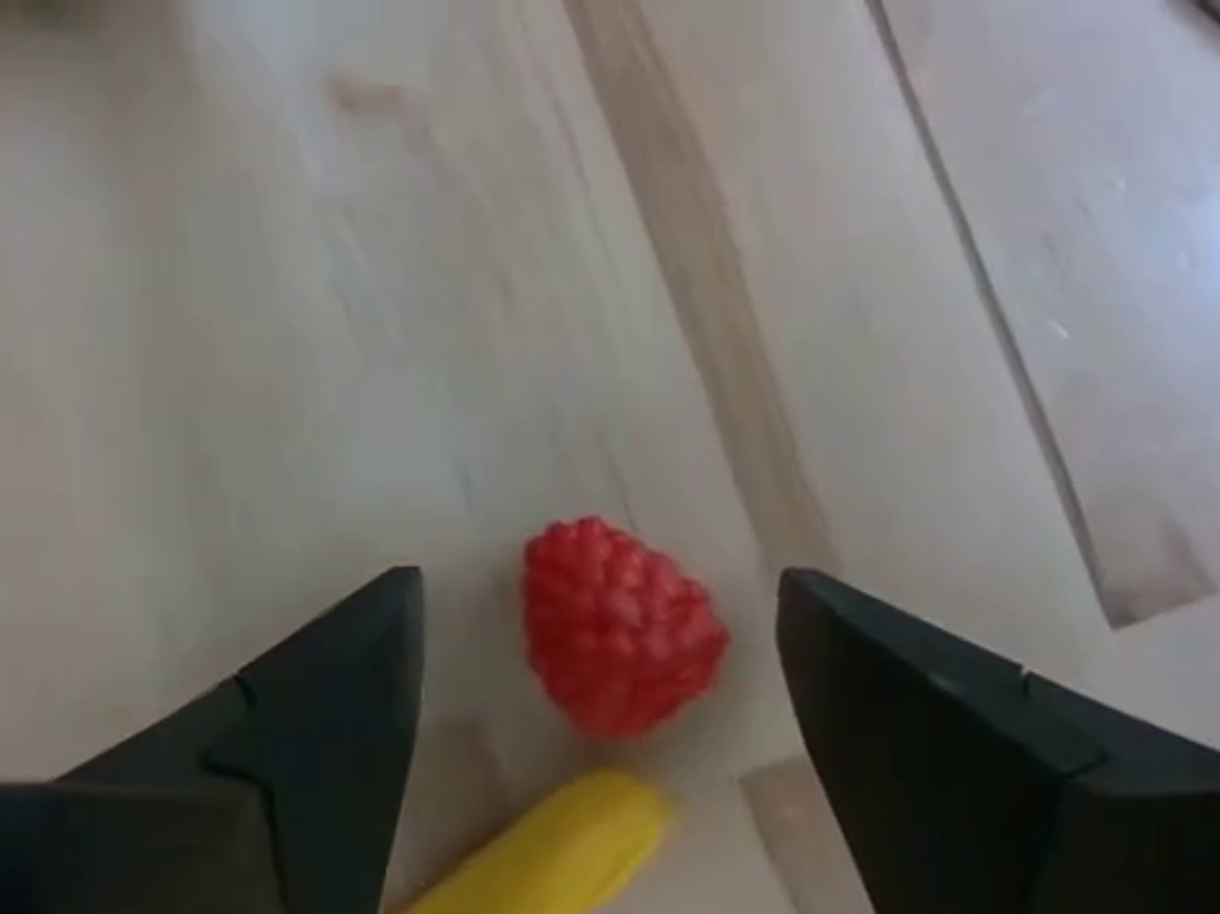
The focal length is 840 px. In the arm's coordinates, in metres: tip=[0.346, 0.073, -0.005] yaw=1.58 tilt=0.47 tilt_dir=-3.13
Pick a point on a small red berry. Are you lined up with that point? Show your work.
Small red berry: pixel (621, 626)
Going straight down, the gripper lands at: (626, 603)
Offset right in the image ~ -0.001 m
Offset up in the image ~ -0.002 m
Image right, in the arm's axes = (cos(yaw), sin(yaw)) = (cos(1.58), sin(1.58)) = (-0.009, 1.000)
Image up, in the arm's axes = (-sin(yaw), cos(yaw)) = (-1.000, -0.009)
Move = offset right * image right + offset up * image up = -0.001 * (-0.009, 1.000) + (-0.002) * (-1.000, -0.009) = (0.002, -0.001) m
Goal = tip + move = (0.346, 0.073) + (0.002, -0.001) = (0.348, 0.072) m
Distance to move = sqrt(0.002**2 + (-0.001)**2) = 0.002 m
Lined up (within 0.02 m)? 0.002 < 0.02, so yes
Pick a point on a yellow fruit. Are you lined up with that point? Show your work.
Yellow fruit: pixel (528, 850)
Going straight down, the gripper lands at: (626, 603)
Offset right in the image ~ -0.012 m
Offset up in the image ~ -0.029 m
Image right, in the arm's axes = (cos(yaw), sin(yaw)) = (cos(1.58), sin(1.58)) = (-0.009, 1.000)
Image up, in the arm's axes = (-sin(yaw), cos(yaw)) = (-1.000, -0.009)
Move = offset right * image right + offset up * image up = -0.012 * (-0.009, 1.000) + (-0.029) * (-1.000, -0.009) = (0.029, -0.012) m
Goal = tip + move = (0.346, 0.073) + (0.029, -0.012) = (0.375, 0.061) m
Distance to move = sqrt(0.029**2 + (-0.012)**2) = 0.031 m
Lined up (within 0.02 m)? 0.031 >= 0.02, so no
